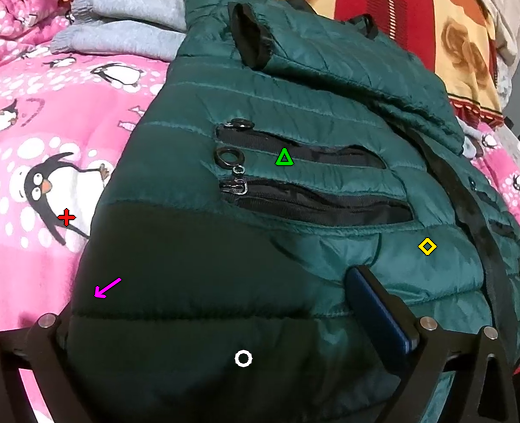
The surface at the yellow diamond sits 11.5 cm from the camera.
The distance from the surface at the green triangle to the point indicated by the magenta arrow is 10.8 cm.
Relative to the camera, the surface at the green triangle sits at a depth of 13.5 cm.
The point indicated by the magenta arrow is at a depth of 6.4 cm.
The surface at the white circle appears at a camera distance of 7.1 cm.
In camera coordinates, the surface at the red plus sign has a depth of 9.8 cm.
